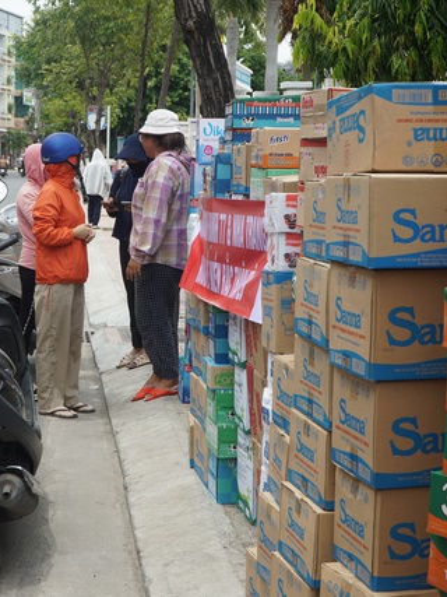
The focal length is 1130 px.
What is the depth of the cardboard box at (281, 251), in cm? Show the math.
Opposite edges: (283, 232), (283, 270)
Physical span ~ 15.0 cm
Span in pixels = 270 - 232 = 38 px
Distance = focal length * physical span / span in pixels = 1130 * 15.0 / 38 = 446.1 cm
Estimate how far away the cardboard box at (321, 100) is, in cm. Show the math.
Opposite edges: (300, 99), (352, 89)
Physical span ~ 19.0 cm
Span in pixels = sqrt((352 - 300)**2 + (99 - 89)**2) = 53 px
Distance = focal length * physical span / span in pixels = 1130 * 19.0 / 53 = 405.1 cm
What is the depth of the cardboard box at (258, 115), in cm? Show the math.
Opposite edges: (225, 114), (300, 111)
Physical span ~ 37.6 cm
Span in pixels = sqrt((300 - 225)**2 + (114 - 111)**2) = 75 px
Distance = focal length * physical span / span in pixels = 1130 * 37.6 / 75 = 566.5 cm
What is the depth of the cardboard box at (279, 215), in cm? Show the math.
Opposite edges: (281, 192), (281, 232)
Physical span ~ 15.8 cm
Span in pixels = 232 - 192 = 40 px
Distance = focal length * physical span / span in pixels = 1130 * 15.8 / 40 = 446.4 cm
